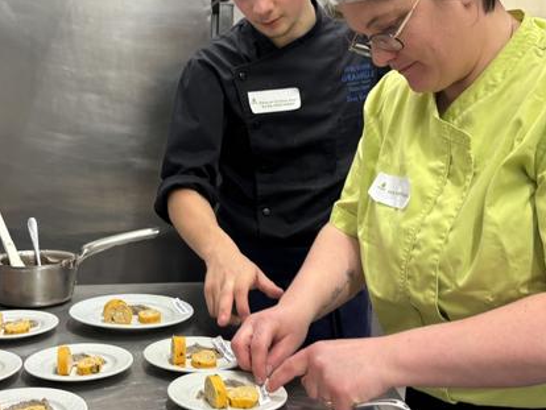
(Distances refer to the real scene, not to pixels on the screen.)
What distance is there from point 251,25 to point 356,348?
1015 mm

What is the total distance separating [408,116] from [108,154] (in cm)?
104

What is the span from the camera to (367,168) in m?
1.23

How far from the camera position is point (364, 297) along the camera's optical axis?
1787mm

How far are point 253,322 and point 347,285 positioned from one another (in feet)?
0.71

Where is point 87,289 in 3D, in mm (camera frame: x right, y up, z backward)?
(-422, -192, -1676)

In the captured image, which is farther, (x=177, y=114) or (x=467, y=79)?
(x=177, y=114)

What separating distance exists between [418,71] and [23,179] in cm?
123

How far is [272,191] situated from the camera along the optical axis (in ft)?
5.51

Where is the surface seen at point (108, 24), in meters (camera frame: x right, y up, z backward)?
(-0.44, 0.48, -1.92)

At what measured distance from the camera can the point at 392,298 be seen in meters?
1.09

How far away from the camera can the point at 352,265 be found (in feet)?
4.08

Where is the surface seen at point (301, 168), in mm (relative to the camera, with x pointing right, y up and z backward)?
(64, 85, -1702)

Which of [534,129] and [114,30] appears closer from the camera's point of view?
[534,129]

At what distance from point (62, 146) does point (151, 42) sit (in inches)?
14.4

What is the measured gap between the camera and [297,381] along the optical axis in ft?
3.77

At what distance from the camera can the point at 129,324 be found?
134cm

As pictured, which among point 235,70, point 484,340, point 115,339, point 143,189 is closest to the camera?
point 484,340

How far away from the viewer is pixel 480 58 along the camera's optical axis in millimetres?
1002

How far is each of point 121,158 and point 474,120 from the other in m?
1.18

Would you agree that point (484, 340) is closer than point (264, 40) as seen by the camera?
Yes

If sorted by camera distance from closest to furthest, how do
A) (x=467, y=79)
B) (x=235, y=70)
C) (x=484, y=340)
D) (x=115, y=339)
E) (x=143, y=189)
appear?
(x=484, y=340), (x=467, y=79), (x=115, y=339), (x=235, y=70), (x=143, y=189)

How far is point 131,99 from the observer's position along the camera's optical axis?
1.96m
